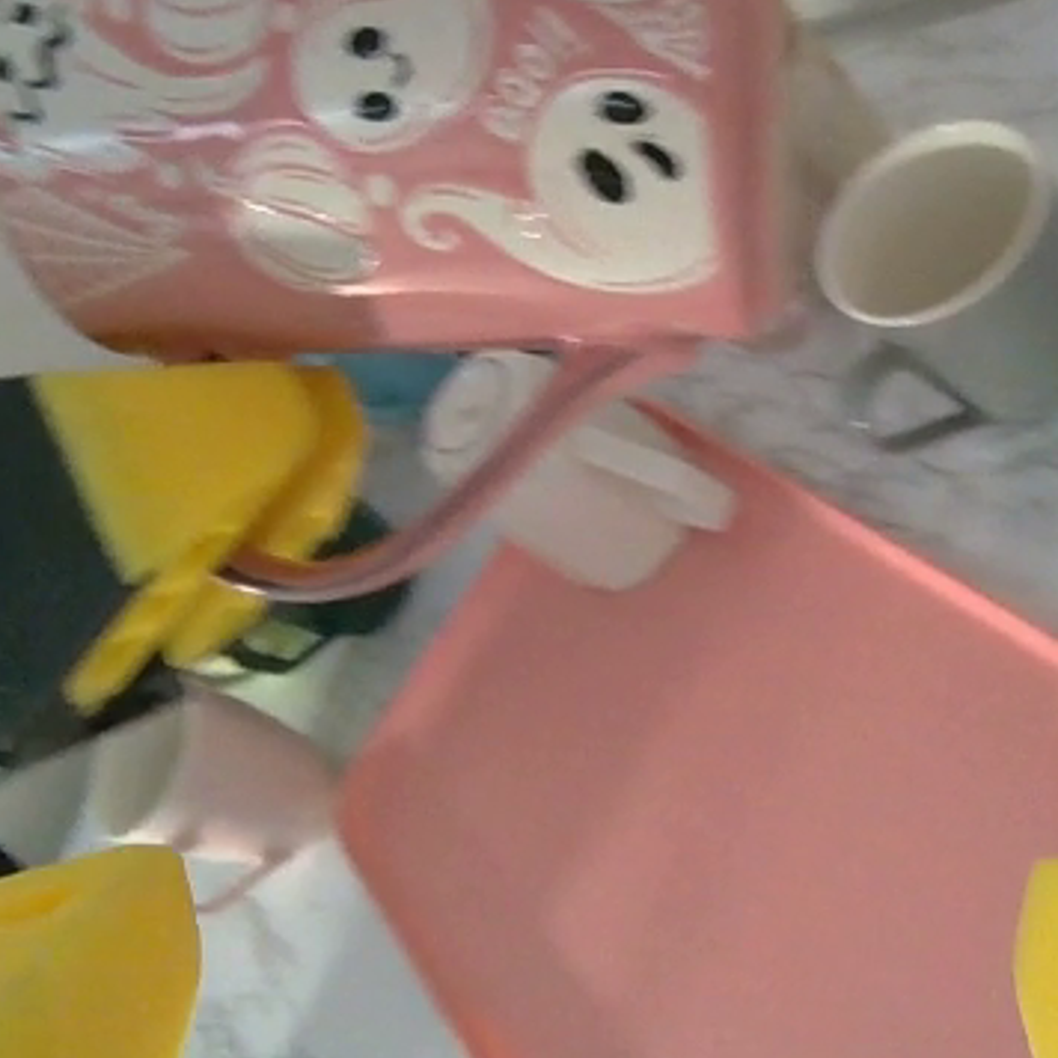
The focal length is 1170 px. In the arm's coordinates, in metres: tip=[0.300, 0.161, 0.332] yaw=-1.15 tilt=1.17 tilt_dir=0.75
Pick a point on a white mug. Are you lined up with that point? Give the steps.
White mug: at (610, 500)
Going straight down, the gripper lands: right of the image
Offset right in the image ≈ -0.193 m
Offset up in the image ≈ 0.252 m
Image right, in the arm's axes = (cos(yaw), sin(yaw)) = (cos(-1.15), sin(-1.15)) = (0.408, -0.913)
Image up, in the arm's axes = (-sin(yaw), cos(yaw)) = (0.913, 0.408)
Move = offset right × image right + offset up × image up = -0.193 × (0.408, -0.913) + 0.252 × (0.913, 0.408) = (0.151, 0.279) m
New position = tip + move = (0.300, 0.161) + (0.151, 0.279) = (0.451, 0.440) m
Length of the move = √(0.151² + 0.279²) = 0.317 m
Lined up (within 0.02 m)? 0.317 ≥ 0.02, so no
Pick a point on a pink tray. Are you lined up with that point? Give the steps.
Pink tray: at (696, 833)
Going straight down, the gripper lands: right of the image
Offset right in the image ≈ -0.196 m
Offset up in the image ≈ 0.126 m
Image right, in the arm's axes = (cos(yaw), sin(yaw)) = (cos(-1.15), sin(-1.15)) = (0.408, -0.913)
Image up, in the arm's axes = (-sin(yaw), cos(yaw)) = (0.913, 0.408)
Move = offset right × image right + offset up × image up = -0.196 × (0.408, -0.913) + 0.126 × (0.913, 0.408) = (0.035, 0.230) m
New position = tip + move = (0.300, 0.161) + (0.035, 0.230) = (0.335, 0.391) m
Length of the move = √(0.035² + 0.230²) = 0.233 m
Lined up (within 0.02 m)? 0.233 ≥ 0.02, so no
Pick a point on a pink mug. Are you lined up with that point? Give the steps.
Pink mug: at (426, 75)
Going straight down, the gripper lands: right of the image
Offset right in the image ≈ -0.018 m
Offset up in the image ≈ 0.106 m
Image right, in the arm's axes = (cos(yaw), sin(yaw)) = (cos(-1.15), sin(-1.15)) = (0.408, -0.913)
Image up, in the arm's axes = (-sin(yaw), cos(yaw)) = (0.913, 0.408)
Move = offset right × image right + offset up × image up = -0.018 × (0.408, -0.913) + 0.106 × (0.913, 0.408) = (0.089, 0.060) m
New position = tip + move = (0.300, 0.161) + (0.089, 0.060) = (0.389, 0.221) m
Length of the move = √(0.089² + 0.060²) = 0.107 m
Lined up (within 0.02 m)? 0.107 ≥ 0.02, so no
